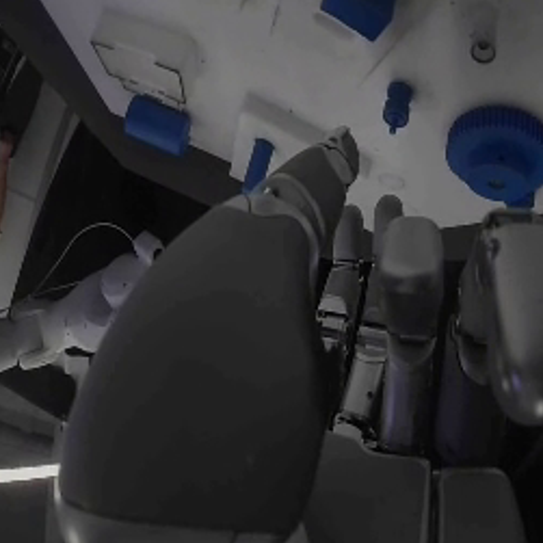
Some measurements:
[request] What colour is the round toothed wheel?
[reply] The toothed wheel is blue.
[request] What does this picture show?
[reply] A robotic hand with jointed fingers reaches toward a pale board fitted with several plastic parts, while another robotic arm is visible off to the left.
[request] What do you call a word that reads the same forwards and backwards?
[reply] Such a word is called a palindrome.
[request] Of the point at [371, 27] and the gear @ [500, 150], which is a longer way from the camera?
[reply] The gear @ [500, 150].
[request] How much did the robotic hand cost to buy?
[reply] The photo can't tell us what the robotic hand cost.
